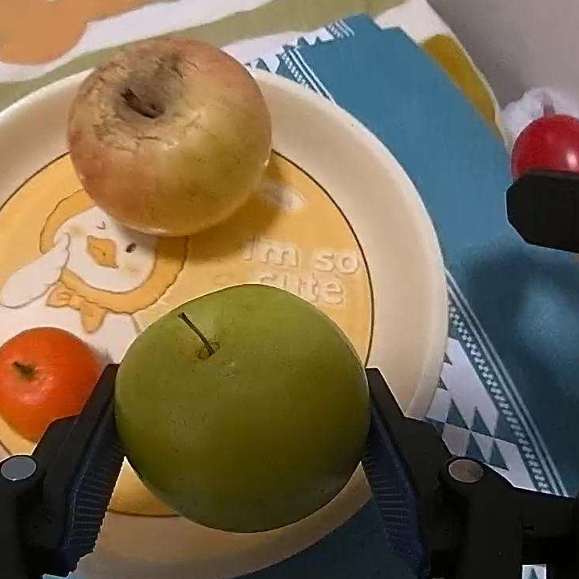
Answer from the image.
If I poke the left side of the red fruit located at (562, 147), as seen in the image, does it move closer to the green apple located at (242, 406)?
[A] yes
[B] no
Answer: [B] no
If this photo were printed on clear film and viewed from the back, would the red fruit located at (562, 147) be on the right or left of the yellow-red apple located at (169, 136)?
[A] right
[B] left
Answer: [B] left
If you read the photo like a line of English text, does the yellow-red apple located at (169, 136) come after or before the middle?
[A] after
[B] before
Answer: [B] before
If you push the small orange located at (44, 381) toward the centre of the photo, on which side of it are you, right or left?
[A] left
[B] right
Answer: [A] left
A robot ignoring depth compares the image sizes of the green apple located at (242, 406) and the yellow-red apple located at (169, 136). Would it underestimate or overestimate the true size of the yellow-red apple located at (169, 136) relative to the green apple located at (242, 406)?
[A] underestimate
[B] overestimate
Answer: [A] underestimate
